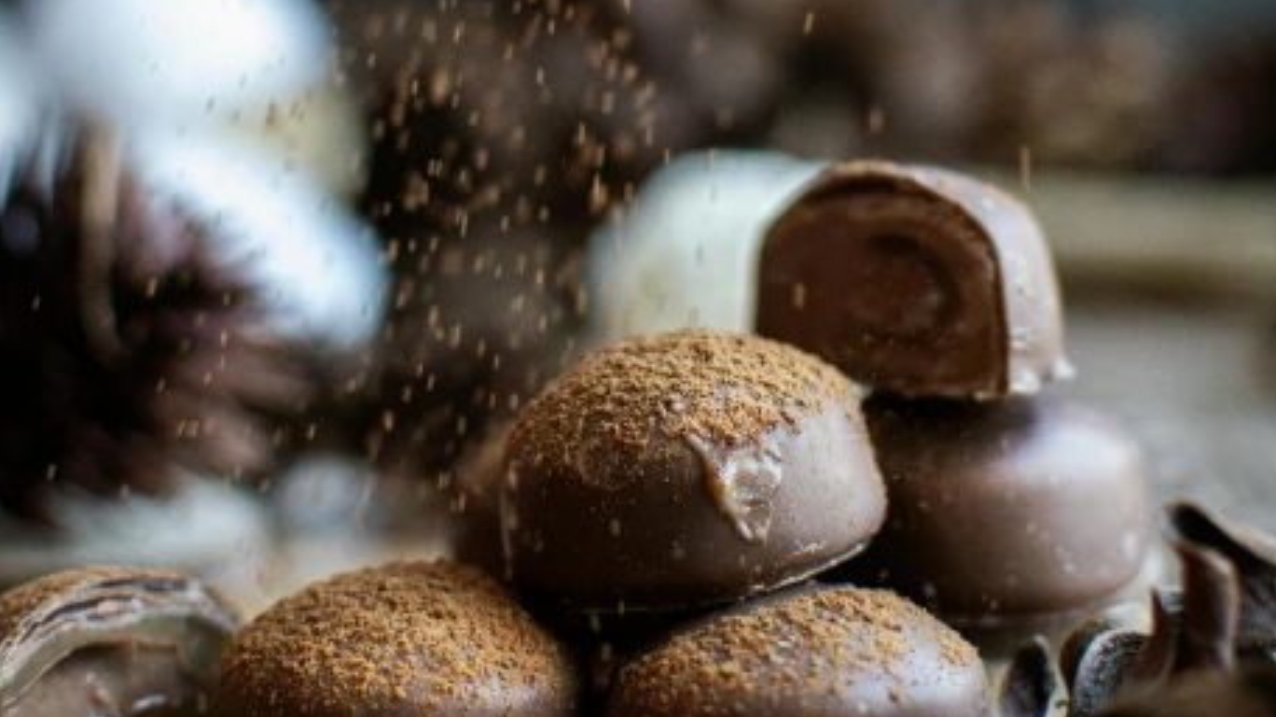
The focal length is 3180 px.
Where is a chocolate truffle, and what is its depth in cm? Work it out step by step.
Location: (686, 474)
Opposite edges: (502, 505), (868, 443)
Size in pixels = √((868 − 502)² + (505 − 443)²) = 371 px
True size ≈ 2.9 cm
Distance from the camera = focal length × true size / size in pixels = 3180 × 2.9 / 371 = 24.9 cm
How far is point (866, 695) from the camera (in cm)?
23.9
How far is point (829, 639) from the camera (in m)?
0.244
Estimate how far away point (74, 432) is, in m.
0.324
